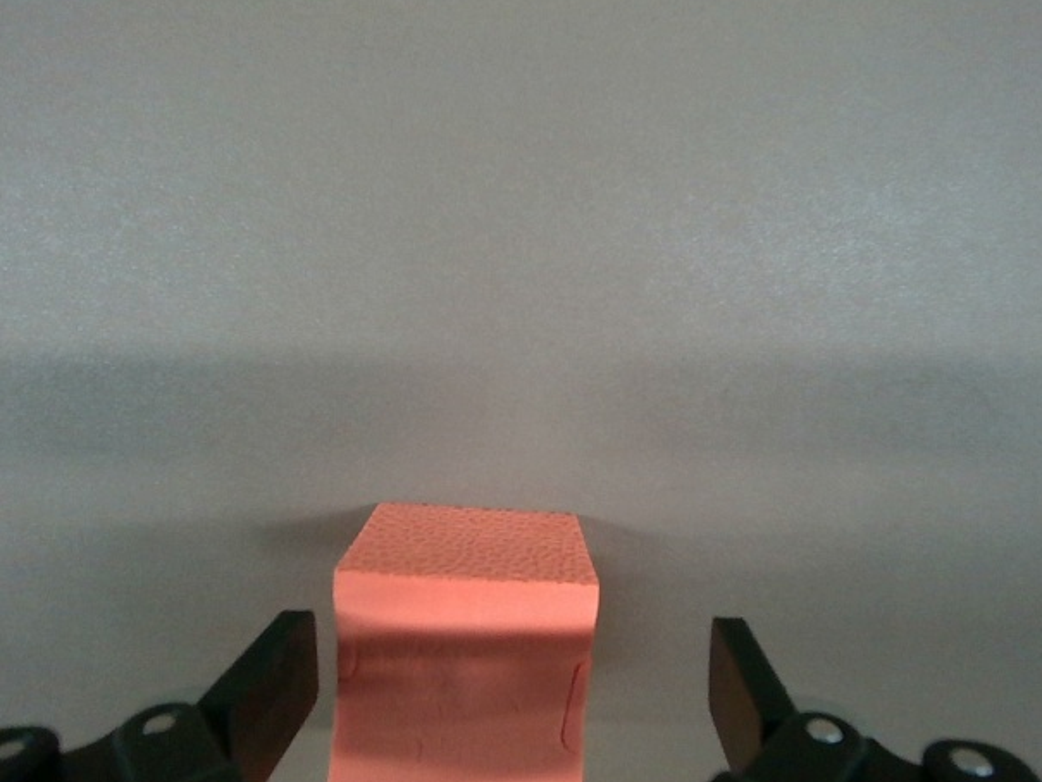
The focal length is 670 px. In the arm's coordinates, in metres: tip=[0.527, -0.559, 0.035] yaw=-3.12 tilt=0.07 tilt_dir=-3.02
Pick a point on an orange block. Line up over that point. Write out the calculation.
Orange block: pixel (465, 645)
Going straight down, the gripper lands at: (514, 654)
Error right in the picture ~ -0.011 m
Error up in the picture ~ 0.011 m
Picture right, in the arm's axes = (cos(yaw), sin(yaw)) = (cos(-3.12), sin(-3.12)) = (-1.000, -0.022)
Picture up, in the arm's axes = (-sin(yaw), cos(yaw)) = (0.022, -1.000)
Move = error right * picture right + error up * picture up = -0.011 * (-1.000, -0.022) + 0.011 * (0.022, -1.000) = (0.011, -0.011) m
Goal = tip + move = (0.527, -0.559) + (0.011, -0.011) = (0.538, -0.570) m
Distance to move = sqrt(0.011**2 + (-0.011)**2) = 0.016 m
Lined up before the move (within 0.02 m)? 0.016 < 0.02, so yes
